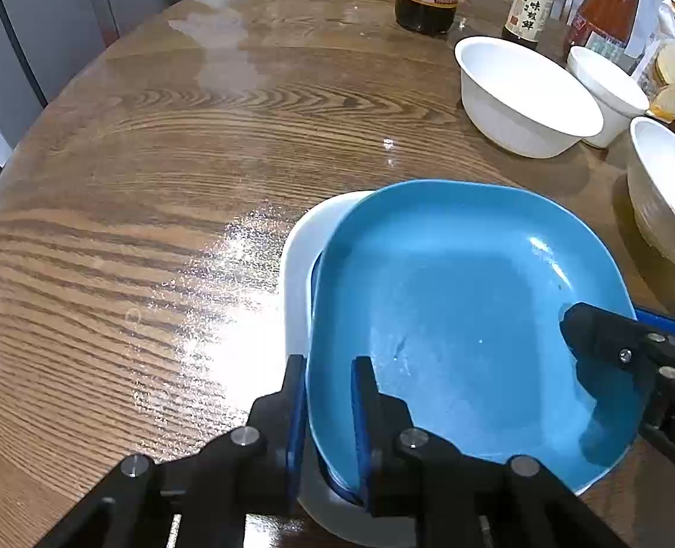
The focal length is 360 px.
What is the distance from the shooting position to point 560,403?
121mm

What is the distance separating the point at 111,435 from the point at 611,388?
216 millimetres

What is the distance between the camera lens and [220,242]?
0.589ft

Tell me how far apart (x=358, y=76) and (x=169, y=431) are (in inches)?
10.72

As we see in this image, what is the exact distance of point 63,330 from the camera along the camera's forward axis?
0.15m

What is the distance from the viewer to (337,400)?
12.2 centimetres

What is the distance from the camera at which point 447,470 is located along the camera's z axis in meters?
0.07

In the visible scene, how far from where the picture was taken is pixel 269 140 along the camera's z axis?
0.709 feet

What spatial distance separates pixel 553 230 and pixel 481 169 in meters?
0.08

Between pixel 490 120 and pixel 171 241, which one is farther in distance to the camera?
pixel 490 120

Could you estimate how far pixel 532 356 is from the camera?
133 millimetres

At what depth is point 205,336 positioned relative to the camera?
0.16 m

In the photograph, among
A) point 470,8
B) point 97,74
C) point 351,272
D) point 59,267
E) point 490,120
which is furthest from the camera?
point 470,8

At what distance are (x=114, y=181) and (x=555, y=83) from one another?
0.33m

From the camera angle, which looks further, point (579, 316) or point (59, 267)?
point (59, 267)

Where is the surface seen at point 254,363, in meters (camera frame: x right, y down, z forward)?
(-0.036, 0.039, 0.152)

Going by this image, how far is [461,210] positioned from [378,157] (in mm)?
77

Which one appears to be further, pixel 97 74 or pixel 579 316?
pixel 97 74

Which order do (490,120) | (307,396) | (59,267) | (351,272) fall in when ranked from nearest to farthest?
(307,396) → (351,272) → (59,267) → (490,120)

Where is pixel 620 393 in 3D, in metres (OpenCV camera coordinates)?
(0.110, 0.046, 0.103)

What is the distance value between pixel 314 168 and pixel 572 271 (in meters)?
0.15

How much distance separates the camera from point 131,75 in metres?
0.26

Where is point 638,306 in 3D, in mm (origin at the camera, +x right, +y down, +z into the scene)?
(199, 21, 176)
